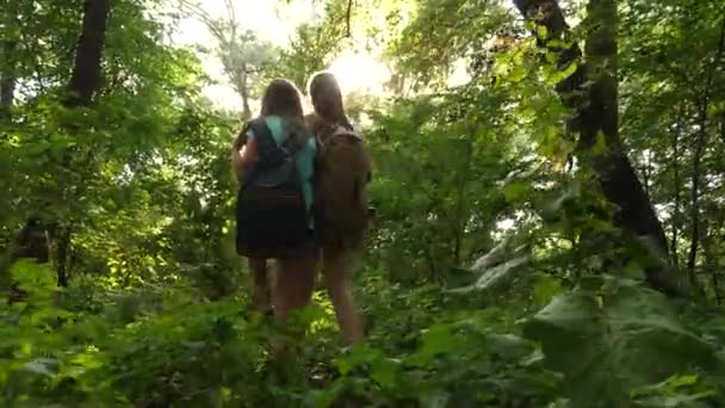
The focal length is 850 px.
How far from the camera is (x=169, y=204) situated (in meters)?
8.01

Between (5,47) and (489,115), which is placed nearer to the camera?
(489,115)

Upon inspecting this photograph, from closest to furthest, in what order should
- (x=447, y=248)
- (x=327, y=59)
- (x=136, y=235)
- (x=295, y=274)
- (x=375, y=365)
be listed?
(x=375, y=365) < (x=295, y=274) < (x=447, y=248) < (x=136, y=235) < (x=327, y=59)

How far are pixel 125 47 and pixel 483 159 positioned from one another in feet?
17.3

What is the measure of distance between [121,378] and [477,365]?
1076 mm

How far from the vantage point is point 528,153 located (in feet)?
17.5

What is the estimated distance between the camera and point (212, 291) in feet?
16.8

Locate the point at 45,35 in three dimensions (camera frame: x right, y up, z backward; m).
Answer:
(-3.38, 1.80, -9.11)

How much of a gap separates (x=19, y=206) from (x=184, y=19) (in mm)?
7164

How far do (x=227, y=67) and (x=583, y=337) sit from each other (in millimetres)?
32922

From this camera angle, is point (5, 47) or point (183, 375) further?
point (5, 47)

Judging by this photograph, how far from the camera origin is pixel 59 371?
2.53m

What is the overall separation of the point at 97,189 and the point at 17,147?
877mm

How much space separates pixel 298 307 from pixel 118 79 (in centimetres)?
652

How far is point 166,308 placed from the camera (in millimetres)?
3303

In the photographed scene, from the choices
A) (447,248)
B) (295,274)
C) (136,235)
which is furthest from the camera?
(136,235)

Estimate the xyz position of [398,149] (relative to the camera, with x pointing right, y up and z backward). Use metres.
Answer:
(0.30, 0.44, -6.96)

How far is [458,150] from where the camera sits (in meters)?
5.65

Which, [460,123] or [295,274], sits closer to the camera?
[295,274]

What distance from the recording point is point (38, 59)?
9203 mm

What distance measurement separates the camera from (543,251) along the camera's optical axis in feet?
10.6

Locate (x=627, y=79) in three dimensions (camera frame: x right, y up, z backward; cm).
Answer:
(206, 97, -663)

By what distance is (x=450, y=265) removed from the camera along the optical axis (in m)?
5.62
